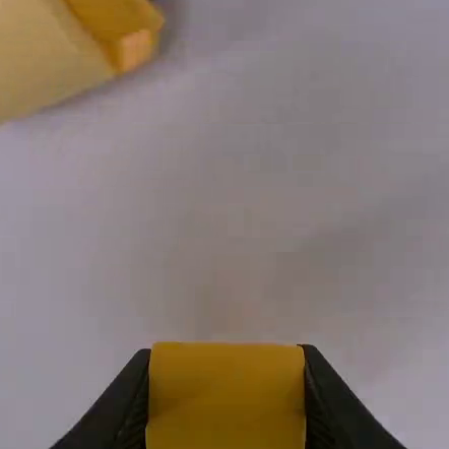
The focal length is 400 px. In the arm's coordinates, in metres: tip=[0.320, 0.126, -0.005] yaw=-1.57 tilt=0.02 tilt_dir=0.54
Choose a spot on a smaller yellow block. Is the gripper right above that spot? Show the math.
Smaller yellow block: pixel (226, 403)
Spot straight below the gripper: (231, 370)
Offset right in the image ≈ -0.001 m
Offset up in the image ≈ 0.007 m (measured in the arm's xy plane; from this camera angle, the point appears below the landing spot)
Image right, in the arm's axes = (cos(yaw), sin(yaw)) = (cos(-1.57), sin(-1.57)) = (0.001, -1.000)
Image up, in the arm's axes = (-sin(yaw), cos(yaw)) = (1.000, 0.001)
Move = offset right × image right + offset up × image up = -0.001 × (0.001, -1.000) + 0.007 × (1.000, 0.001) = (0.007, 0.001) m
Target = tip + move = (0.320, 0.126) + (0.007, 0.001) = (0.327, 0.127) m
Distance to move = √(0.007² + 0.001²) = 0.007 m
Lined up (within 0.02 m)? 0.007 < 0.02, so yes
